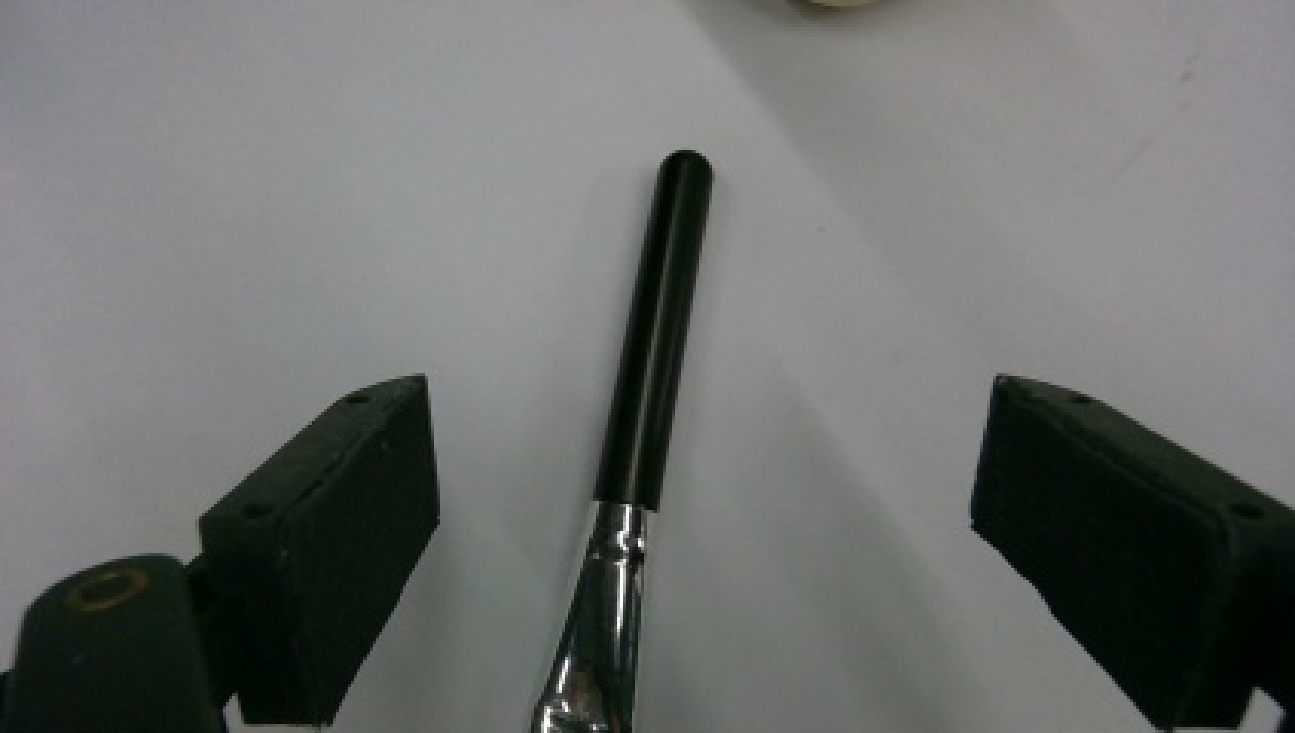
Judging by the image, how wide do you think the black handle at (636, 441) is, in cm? 1.1 cm
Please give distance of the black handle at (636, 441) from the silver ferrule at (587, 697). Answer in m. 0.043 m
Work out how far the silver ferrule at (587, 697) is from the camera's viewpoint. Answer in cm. 10.6 cm
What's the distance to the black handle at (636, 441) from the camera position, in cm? 11.9 cm
